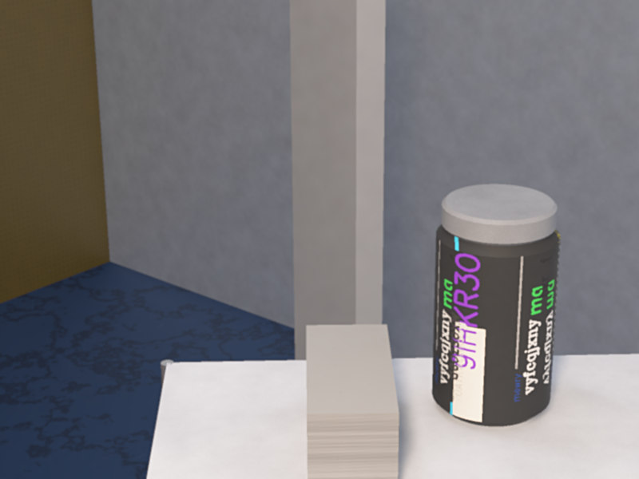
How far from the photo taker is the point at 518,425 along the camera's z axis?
2.580ft

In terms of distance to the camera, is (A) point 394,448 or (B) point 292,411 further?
(B) point 292,411

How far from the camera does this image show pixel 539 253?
745mm

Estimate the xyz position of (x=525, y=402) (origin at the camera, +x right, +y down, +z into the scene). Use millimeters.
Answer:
(119, 95, 776)

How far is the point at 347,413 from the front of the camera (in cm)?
69.7

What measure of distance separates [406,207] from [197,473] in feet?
10.051

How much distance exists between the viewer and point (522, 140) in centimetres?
345.5

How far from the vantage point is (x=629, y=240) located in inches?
131.10

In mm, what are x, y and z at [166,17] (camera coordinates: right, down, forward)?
(-480, -695, 4206)

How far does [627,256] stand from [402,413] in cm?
264.8

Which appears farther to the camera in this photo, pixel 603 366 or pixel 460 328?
pixel 603 366

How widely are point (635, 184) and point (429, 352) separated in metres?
0.885

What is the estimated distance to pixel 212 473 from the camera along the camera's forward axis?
738mm

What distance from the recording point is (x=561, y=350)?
11.691 feet

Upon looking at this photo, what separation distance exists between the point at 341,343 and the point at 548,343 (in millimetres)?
120

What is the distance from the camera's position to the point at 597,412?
800mm

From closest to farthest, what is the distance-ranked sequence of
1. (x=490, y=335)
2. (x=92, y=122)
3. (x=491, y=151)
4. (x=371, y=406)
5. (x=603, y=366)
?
(x=371, y=406) → (x=490, y=335) → (x=603, y=366) → (x=491, y=151) → (x=92, y=122)

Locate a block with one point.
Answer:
[351, 403]
